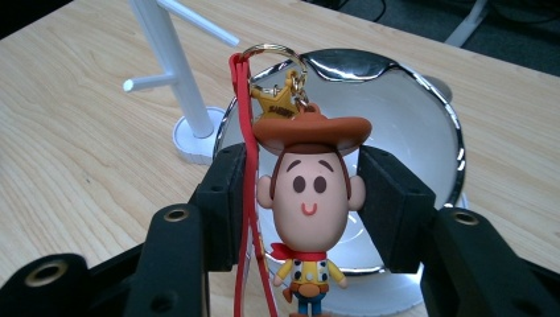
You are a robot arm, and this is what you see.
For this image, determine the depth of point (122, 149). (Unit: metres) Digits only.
0.284
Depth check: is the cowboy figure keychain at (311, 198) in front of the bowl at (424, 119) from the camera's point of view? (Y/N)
Y
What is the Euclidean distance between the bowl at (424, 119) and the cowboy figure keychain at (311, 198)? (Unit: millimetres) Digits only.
113
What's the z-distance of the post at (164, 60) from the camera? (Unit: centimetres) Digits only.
19.5
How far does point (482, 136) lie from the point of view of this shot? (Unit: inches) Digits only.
10.1
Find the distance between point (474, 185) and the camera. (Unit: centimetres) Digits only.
23.1
